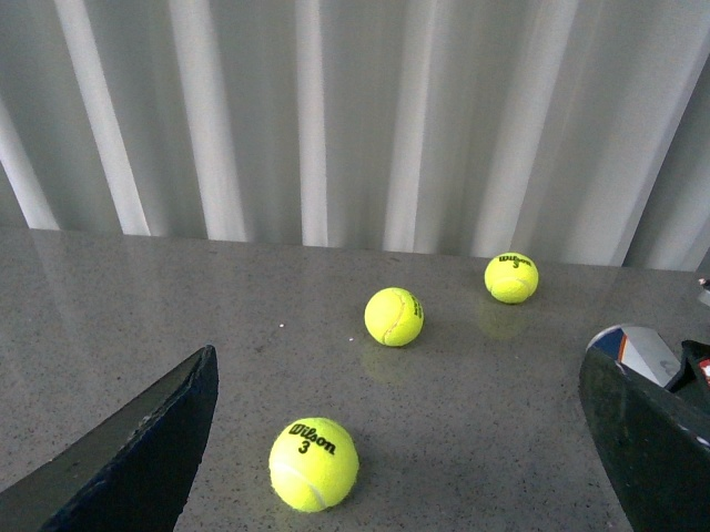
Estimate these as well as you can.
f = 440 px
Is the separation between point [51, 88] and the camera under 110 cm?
yep
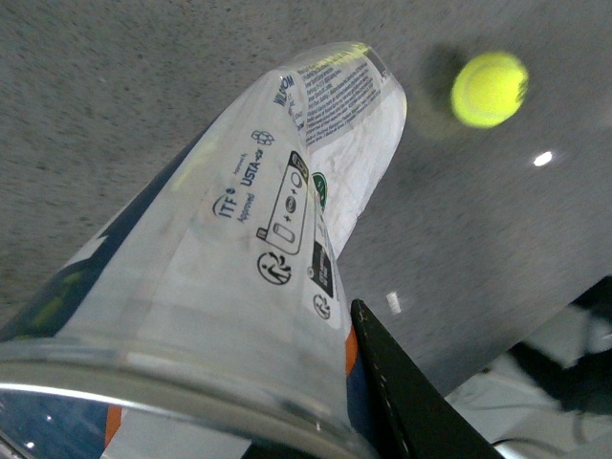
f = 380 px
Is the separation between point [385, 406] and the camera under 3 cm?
nope
